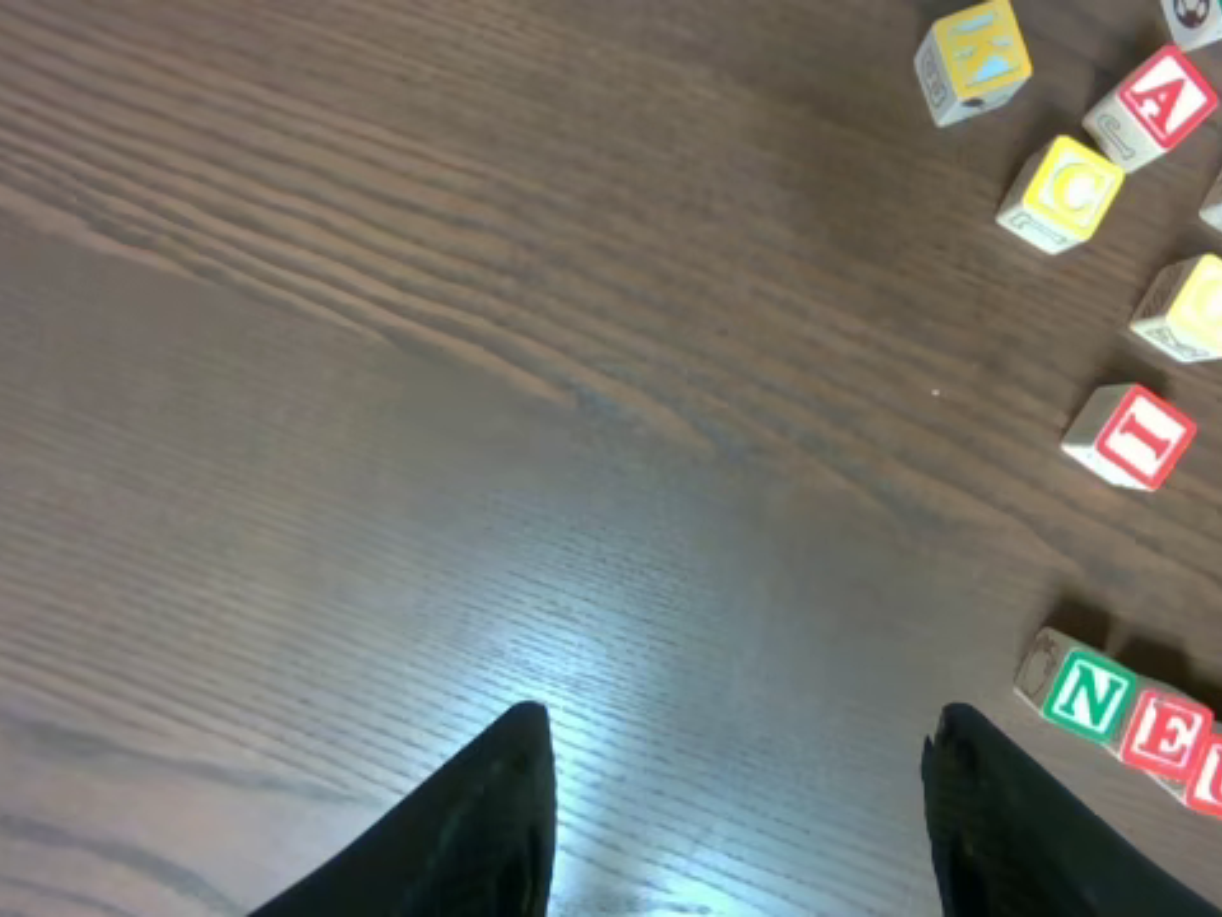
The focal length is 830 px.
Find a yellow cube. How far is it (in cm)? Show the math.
Location: (1052, 207)
Edges: (1022, 173), (1101, 219)
Apparent size = √((1101 − 1022)² + (219 − 173)²) = 91 px
Real size ≈ 3.4 cm
Distance = focal length × real size / apparent size = 830 × 3.4 / 91 = 31.0 cm
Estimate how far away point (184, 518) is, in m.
0.331
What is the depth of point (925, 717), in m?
0.344
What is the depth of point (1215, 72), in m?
0.333
